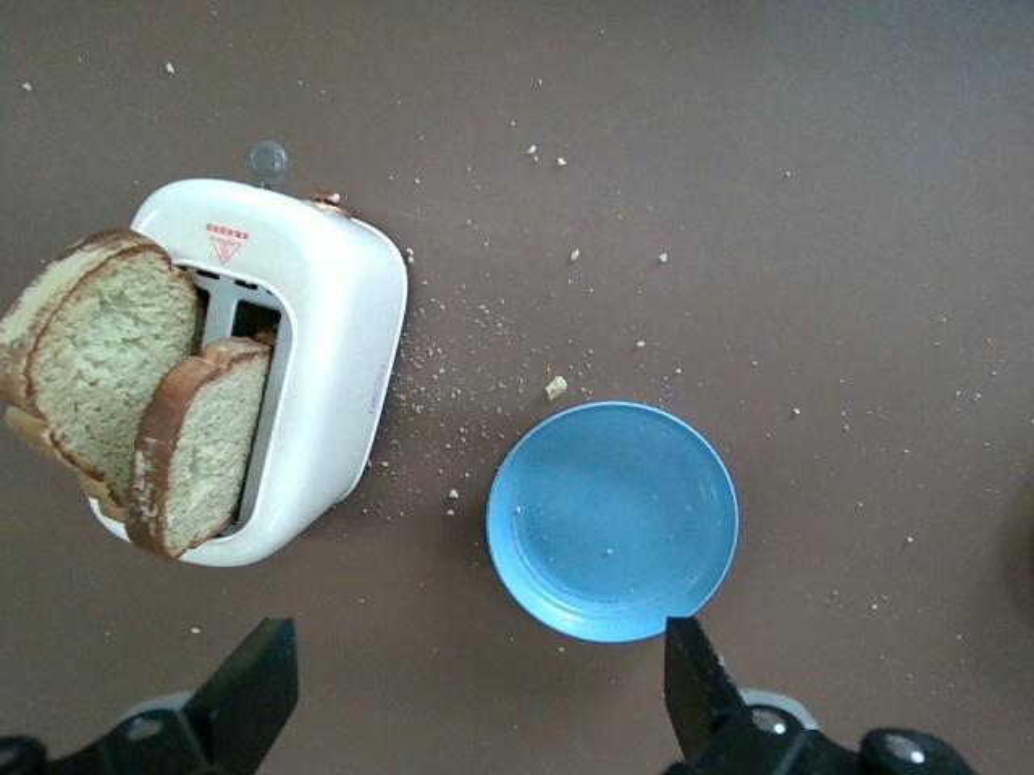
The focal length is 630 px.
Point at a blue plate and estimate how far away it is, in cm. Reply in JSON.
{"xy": [616, 512], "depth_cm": 50.7}
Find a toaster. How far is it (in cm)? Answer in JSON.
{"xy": [285, 262], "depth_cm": 33.4}
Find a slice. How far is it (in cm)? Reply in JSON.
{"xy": [191, 456], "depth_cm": 29.4}
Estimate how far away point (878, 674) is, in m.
0.52
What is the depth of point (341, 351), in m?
0.36
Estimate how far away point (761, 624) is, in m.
0.52
